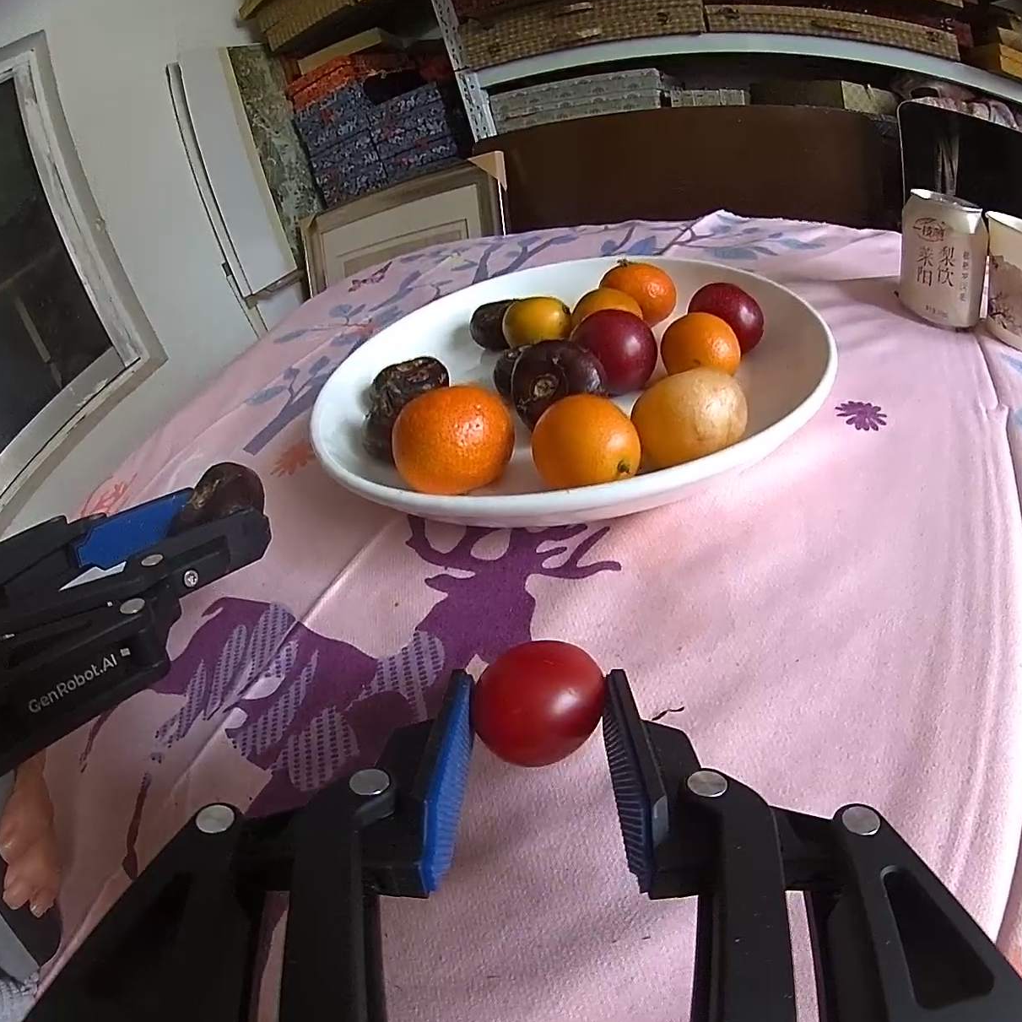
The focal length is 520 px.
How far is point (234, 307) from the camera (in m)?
1.131
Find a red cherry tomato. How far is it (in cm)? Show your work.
Position in the image: (539, 701)
Opposite edges: (490, 751), (588, 653)
Size in the image = √((588 - 490)² + (751 - 653)²) = 139 px
Physical size ≈ 3.2 cm
Depth = focal length · physical size / size in the image = 520 · 3.2 / 139 = 12.0 cm
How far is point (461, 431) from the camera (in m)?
0.177
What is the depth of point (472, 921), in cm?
10.7
